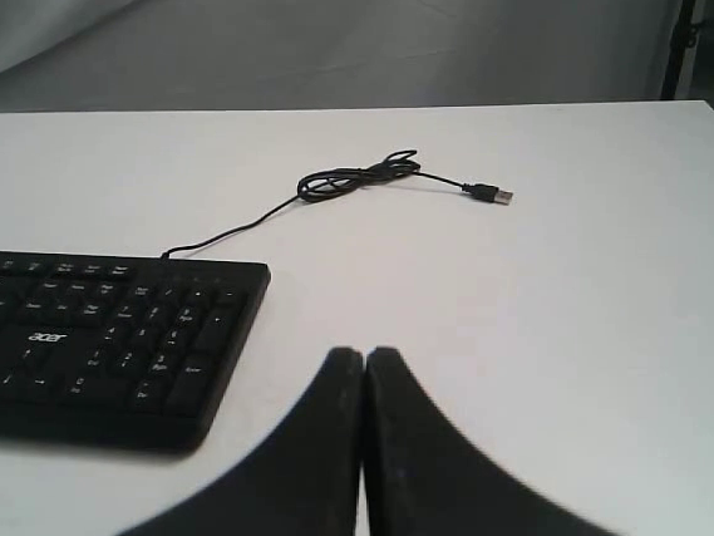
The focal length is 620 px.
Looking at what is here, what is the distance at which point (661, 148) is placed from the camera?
1.775 feet

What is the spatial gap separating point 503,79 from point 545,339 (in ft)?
2.50

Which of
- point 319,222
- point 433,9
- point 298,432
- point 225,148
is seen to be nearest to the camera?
point 298,432

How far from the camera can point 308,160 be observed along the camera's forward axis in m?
0.56

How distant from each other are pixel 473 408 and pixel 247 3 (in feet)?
2.89

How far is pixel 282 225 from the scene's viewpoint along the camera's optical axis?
471 mm

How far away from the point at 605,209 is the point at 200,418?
332 millimetres

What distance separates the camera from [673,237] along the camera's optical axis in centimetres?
43.1

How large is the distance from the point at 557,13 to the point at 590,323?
2.471 feet

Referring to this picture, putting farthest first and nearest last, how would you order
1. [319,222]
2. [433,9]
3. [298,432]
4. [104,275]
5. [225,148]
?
[433,9], [225,148], [319,222], [104,275], [298,432]

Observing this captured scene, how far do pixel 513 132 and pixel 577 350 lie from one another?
29.9cm

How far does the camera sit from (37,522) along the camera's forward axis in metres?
0.28

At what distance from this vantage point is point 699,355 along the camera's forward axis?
0.34 m

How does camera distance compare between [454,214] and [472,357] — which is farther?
[454,214]

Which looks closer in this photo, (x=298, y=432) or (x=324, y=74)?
(x=298, y=432)

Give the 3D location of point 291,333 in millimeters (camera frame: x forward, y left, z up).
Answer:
(370, 39, -39)

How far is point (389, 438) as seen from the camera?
8.3 centimetres

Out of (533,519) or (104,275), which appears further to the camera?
(104,275)

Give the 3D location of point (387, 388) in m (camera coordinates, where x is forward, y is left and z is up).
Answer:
(0.098, -0.005, -0.019)

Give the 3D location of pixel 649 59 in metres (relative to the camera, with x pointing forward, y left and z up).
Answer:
(0.995, -0.470, 0.335)

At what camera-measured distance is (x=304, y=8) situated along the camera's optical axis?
0.99 m

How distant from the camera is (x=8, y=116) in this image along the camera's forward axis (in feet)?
2.25

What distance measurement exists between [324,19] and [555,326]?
0.79m
